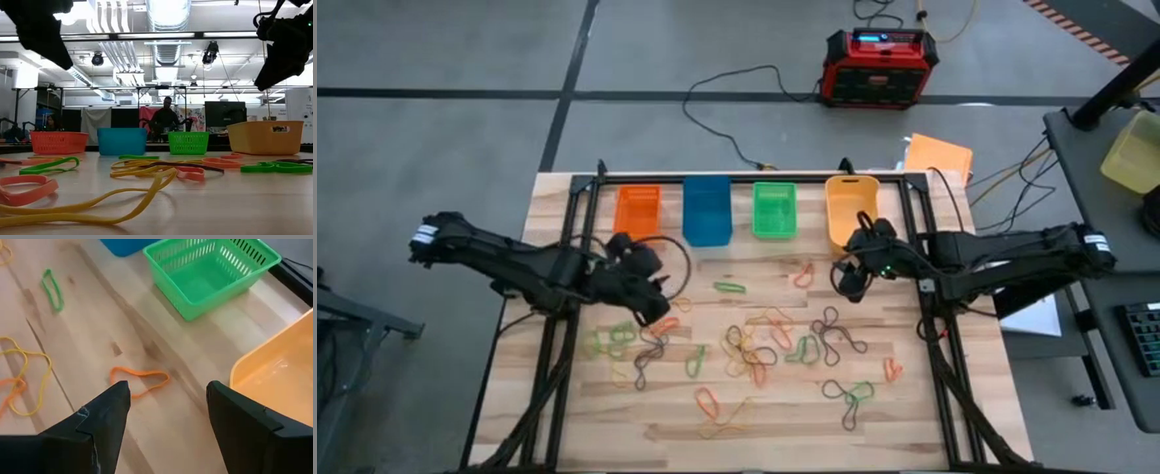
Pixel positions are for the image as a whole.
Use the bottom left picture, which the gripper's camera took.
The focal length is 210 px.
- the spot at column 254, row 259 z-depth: 307 mm.
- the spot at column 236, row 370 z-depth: 201 mm.
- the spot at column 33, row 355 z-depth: 272 mm.
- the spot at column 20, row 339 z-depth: 280 mm.
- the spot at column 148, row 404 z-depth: 251 mm.
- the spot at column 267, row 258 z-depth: 290 mm.
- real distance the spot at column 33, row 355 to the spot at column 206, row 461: 247 mm.
